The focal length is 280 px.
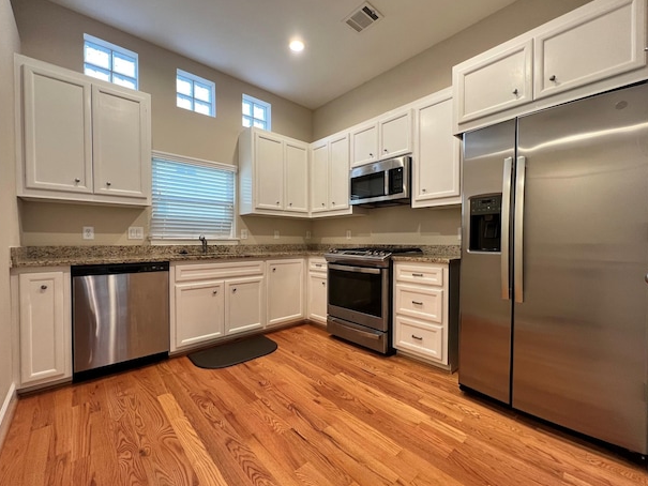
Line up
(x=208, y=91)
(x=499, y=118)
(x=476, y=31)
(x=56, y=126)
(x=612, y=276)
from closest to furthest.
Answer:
1. (x=612, y=276)
2. (x=499, y=118)
3. (x=56, y=126)
4. (x=476, y=31)
5. (x=208, y=91)

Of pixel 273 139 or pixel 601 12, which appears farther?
pixel 273 139

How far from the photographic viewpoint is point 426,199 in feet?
8.92

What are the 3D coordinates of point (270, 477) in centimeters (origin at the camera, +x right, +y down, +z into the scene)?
(-25, 110, 131)

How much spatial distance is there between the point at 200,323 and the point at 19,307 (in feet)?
4.19

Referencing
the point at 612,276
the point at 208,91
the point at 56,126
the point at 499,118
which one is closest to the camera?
the point at 612,276

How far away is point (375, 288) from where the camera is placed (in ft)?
9.25

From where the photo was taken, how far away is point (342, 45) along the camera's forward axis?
3.04 metres

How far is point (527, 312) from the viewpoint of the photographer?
5.60 feet

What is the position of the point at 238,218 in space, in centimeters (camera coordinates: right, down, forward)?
(-113, -32, 373)

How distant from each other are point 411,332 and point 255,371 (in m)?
1.43

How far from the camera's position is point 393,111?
2.99 m

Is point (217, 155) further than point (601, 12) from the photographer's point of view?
Yes

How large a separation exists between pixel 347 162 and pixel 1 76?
285 cm

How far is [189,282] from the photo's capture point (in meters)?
2.75

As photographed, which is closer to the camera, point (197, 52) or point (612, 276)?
point (612, 276)

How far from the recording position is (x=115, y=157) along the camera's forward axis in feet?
8.34

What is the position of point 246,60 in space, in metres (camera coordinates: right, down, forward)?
(-0.89, -2.11, 3.31)

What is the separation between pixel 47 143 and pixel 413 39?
3.44 meters

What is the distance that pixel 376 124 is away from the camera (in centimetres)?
315

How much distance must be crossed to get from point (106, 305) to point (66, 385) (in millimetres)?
632

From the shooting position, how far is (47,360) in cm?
205

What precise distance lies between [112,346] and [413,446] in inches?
94.0
